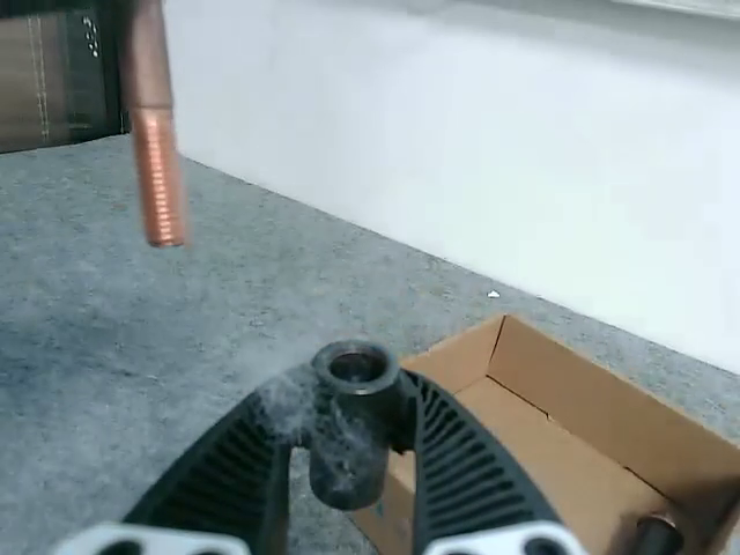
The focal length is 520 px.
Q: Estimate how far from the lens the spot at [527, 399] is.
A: about 33.6 centimetres
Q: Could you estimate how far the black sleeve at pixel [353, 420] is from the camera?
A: about 10.4 centimetres
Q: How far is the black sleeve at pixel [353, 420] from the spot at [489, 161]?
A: about 38.9 centimetres
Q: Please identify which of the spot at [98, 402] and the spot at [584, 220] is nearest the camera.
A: the spot at [98, 402]
